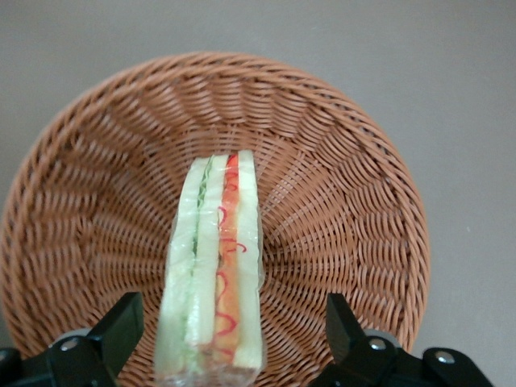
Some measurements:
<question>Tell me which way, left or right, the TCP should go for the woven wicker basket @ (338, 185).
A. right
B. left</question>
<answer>A</answer>
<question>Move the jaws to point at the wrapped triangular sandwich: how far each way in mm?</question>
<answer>Left by 10mm, up by 17mm</answer>
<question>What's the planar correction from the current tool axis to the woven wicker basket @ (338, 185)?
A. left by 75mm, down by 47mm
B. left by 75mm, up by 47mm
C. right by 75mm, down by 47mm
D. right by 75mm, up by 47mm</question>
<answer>D</answer>
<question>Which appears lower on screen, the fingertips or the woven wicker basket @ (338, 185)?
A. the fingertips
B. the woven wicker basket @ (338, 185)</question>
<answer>A</answer>
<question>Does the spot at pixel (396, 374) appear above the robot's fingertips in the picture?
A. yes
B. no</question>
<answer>B</answer>
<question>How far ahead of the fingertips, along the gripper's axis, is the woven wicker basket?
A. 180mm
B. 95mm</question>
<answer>B</answer>
